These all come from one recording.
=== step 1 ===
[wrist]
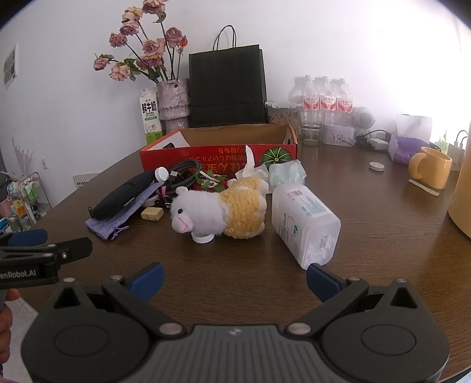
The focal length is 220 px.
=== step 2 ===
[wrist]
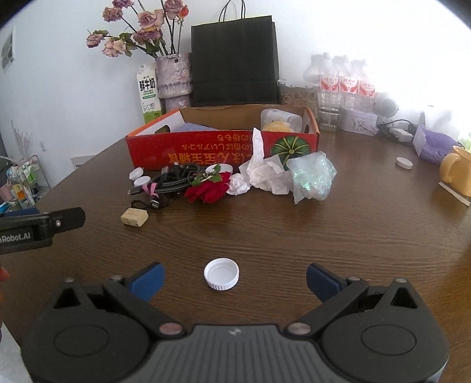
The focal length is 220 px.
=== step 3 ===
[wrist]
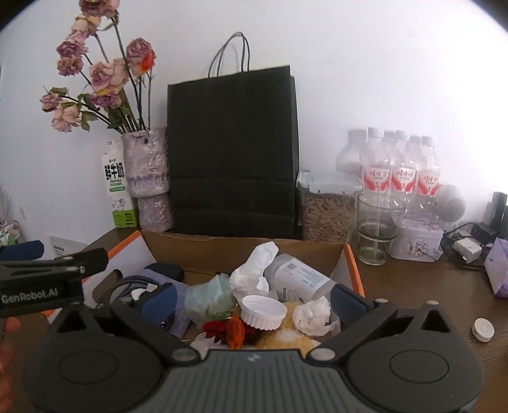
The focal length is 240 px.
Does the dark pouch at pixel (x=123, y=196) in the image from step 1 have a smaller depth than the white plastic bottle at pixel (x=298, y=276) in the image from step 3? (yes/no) no
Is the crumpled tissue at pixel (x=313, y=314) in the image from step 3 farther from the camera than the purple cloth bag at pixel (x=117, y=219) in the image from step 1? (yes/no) no
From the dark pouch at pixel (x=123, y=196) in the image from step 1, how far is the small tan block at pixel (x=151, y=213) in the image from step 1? ~5.8 cm
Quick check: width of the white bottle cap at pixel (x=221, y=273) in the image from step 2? ~3.1 cm
